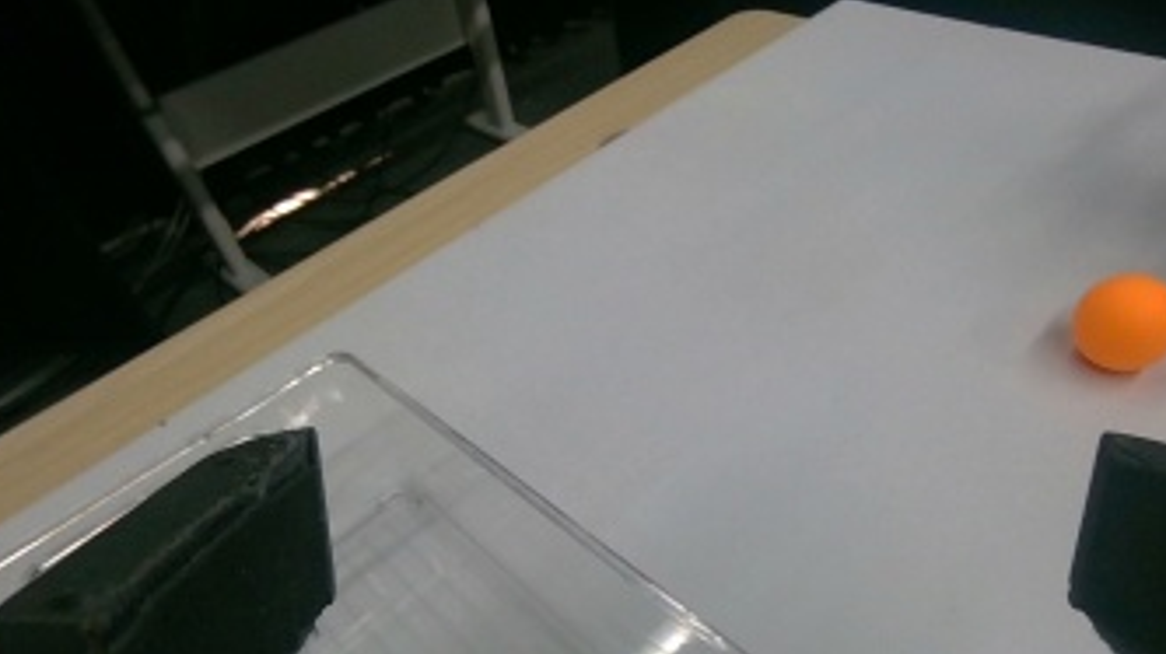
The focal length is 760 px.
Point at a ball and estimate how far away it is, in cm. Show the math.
Pixel: (1132, 320)
Edges: (1127, 274), (1127, 375)
Apparent size = 375 - 274 = 101 px
Real size ≈ 4.2 cm
Distance from the camera = focal length × real size / apparent size = 760 × 4.2 / 101 = 31.6 cm
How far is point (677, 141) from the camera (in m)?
0.501
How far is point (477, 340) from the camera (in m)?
0.389
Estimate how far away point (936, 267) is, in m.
0.389
